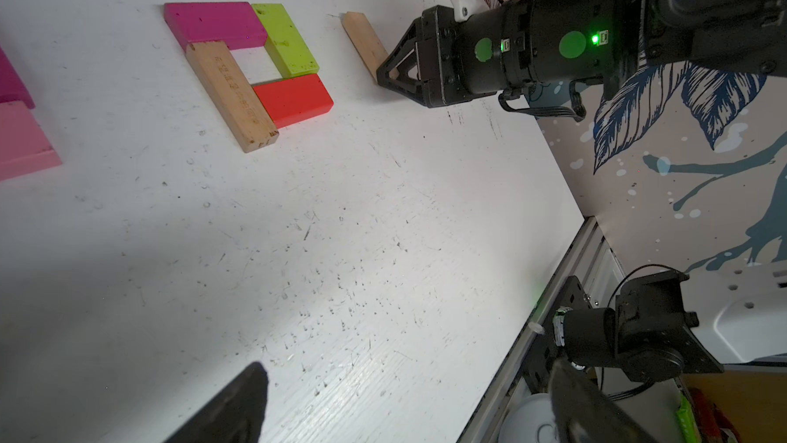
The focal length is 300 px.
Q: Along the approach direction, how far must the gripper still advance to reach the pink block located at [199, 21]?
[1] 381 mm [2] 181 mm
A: 2
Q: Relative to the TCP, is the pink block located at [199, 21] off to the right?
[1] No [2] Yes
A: 1
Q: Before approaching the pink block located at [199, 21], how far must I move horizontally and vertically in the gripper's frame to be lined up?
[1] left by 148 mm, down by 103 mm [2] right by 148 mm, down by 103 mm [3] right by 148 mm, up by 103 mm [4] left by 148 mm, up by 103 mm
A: 4
